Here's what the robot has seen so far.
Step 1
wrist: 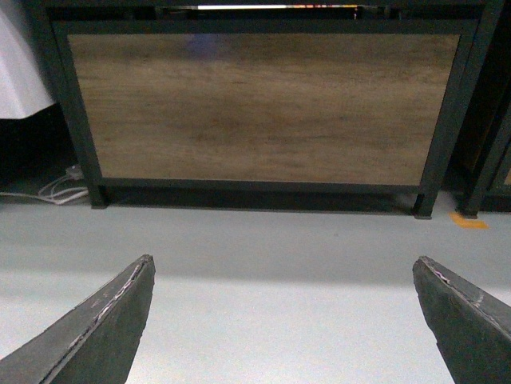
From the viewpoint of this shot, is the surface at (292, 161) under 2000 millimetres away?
yep
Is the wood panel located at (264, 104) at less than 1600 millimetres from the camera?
yep
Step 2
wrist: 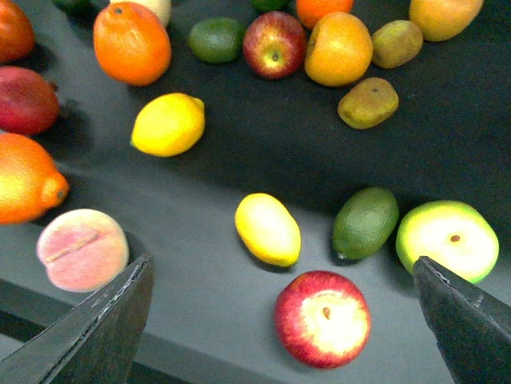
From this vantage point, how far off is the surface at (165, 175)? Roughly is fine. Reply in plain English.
The photo places the surface at (165, 175) at a depth of 385 millimetres.
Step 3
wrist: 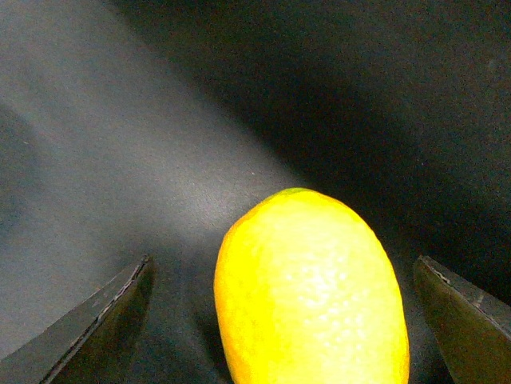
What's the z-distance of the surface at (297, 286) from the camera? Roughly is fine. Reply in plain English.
The distance from the camera to the surface at (297, 286) comes out to 78 millimetres.
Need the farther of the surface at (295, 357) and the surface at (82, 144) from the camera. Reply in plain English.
Comparing the surface at (295, 357) with the surface at (82, 144), the object at greater depth is the surface at (82, 144).
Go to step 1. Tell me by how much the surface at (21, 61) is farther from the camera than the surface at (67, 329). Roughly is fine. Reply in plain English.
The depth gap between the surface at (67, 329) and the farther surface at (21, 61) is 747 millimetres.
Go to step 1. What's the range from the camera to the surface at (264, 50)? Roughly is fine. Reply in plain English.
As far as I can tell, the surface at (264, 50) is 791 millimetres from the camera.
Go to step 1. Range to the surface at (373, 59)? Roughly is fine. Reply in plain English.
The distance from the camera to the surface at (373, 59) comes out to 789 millimetres.
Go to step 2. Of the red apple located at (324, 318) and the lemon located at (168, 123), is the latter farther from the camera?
yep
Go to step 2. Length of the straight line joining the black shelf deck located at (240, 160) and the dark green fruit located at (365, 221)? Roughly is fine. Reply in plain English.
The Euclidean distance from the black shelf deck located at (240, 160) to the dark green fruit located at (365, 221) measures 165 millimetres.
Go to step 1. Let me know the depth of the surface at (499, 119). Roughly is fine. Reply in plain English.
Relative to the camera, the surface at (499, 119) sits at a depth of 887 millimetres.
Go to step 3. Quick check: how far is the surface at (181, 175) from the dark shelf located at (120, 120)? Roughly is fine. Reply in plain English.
The 3D distance between the surface at (181, 175) and the dark shelf located at (120, 120) comes to 39 millimetres.
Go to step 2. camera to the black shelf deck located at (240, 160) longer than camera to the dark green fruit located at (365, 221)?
yep
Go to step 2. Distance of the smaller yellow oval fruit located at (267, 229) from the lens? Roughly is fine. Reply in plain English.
The depth of the smaller yellow oval fruit located at (267, 229) is 317 millimetres.
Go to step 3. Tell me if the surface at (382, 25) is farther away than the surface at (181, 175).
yep
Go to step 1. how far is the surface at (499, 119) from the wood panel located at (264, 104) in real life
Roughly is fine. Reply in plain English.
The real-world distance between the wood panel located at (264, 104) and the surface at (499, 119) is approximately 661 millimetres.
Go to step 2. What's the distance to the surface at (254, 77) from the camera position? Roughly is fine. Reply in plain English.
Relative to the camera, the surface at (254, 77) sits at a depth of 442 millimetres.
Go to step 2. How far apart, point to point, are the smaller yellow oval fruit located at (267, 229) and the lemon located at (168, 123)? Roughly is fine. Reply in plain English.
The Euclidean distance from the smaller yellow oval fruit located at (267, 229) to the lemon located at (168, 123) measures 156 millimetres.
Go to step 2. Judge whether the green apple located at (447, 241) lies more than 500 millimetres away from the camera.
nope
